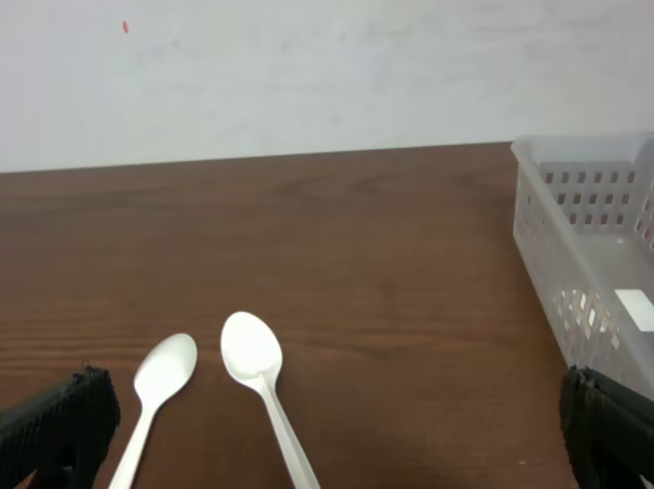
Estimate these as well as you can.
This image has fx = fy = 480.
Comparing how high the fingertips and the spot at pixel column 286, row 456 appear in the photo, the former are higher.
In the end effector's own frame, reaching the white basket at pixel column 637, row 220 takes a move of 26.9 cm right, 10.7 cm down and 30.8 cm forward.
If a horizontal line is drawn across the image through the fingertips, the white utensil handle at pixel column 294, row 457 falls below it.
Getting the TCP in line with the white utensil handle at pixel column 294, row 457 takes 2.1 cm left and 15.7 cm down.
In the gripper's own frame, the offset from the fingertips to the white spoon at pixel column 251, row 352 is 5.4 cm left, 14.5 cm down and 18.0 cm forward.
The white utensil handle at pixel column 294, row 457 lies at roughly 26.1 cm from the camera.
